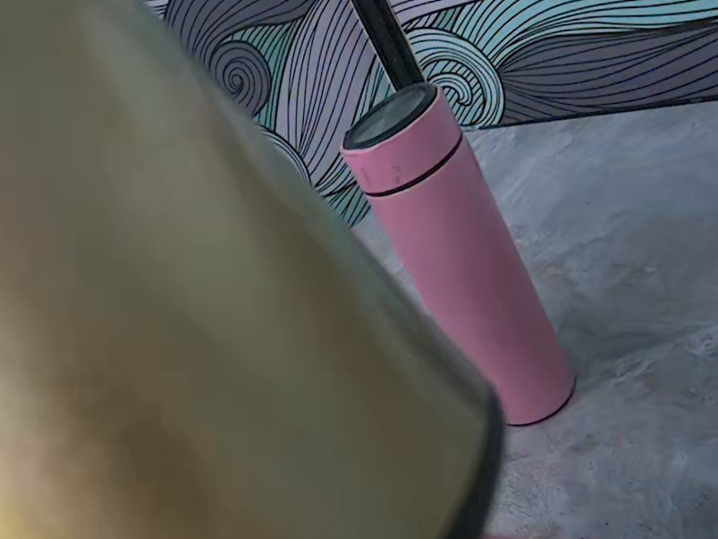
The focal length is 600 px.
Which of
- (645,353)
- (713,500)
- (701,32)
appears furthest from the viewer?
(701,32)

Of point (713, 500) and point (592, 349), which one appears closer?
point (713, 500)

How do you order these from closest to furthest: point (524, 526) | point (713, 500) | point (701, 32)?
point (713, 500) → point (524, 526) → point (701, 32)

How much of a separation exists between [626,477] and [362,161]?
231 mm

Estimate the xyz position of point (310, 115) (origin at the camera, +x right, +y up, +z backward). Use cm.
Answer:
(-7.3, 19.6, -84.7)

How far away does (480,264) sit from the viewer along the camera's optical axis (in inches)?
15.29

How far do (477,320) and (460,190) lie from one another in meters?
0.08

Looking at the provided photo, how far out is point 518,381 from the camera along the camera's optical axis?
1.411 feet

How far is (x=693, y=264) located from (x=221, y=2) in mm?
566

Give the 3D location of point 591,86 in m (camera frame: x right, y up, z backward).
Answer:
(0.251, 0.191, -0.769)

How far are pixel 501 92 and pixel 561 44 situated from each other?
10.4 cm

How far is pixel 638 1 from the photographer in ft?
2.24

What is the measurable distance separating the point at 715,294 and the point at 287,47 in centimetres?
55.9

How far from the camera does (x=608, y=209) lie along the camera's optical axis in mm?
598

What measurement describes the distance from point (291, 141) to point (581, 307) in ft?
1.49

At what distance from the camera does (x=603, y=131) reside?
0.71 metres

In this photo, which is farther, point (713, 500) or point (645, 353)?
point (645, 353)

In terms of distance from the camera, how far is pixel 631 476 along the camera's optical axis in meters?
0.39

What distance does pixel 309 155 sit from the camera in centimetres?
85.4

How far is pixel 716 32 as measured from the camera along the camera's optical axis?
0.66 meters

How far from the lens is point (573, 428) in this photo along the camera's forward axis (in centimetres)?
43.2

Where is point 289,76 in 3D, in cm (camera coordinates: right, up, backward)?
(-10.0, 23.9, -81.9)
